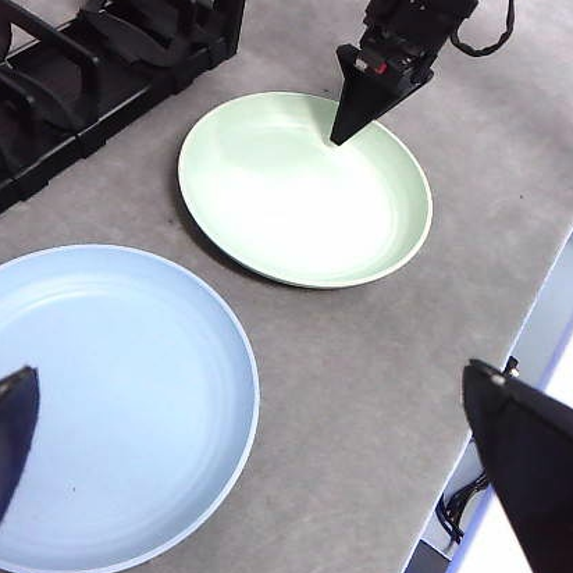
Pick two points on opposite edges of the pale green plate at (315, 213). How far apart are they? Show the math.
Real span ≈ 20.0 cm
Edges: (190, 132), (418, 249)
Apparent span = √((418 − 190)² + (249 − 132)²) = 256 px
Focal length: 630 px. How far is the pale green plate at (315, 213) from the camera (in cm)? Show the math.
Depth = focal length × real span / apparent span = 630 × 20.0 / 256 = 49.2 cm
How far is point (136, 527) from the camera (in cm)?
34.1
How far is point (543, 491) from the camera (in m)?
0.104
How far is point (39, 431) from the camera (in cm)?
36.7
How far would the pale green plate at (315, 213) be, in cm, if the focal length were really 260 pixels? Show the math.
Depth = focal length × real span / apparent span = 260 × 20.0 / 256 = 20.3 cm
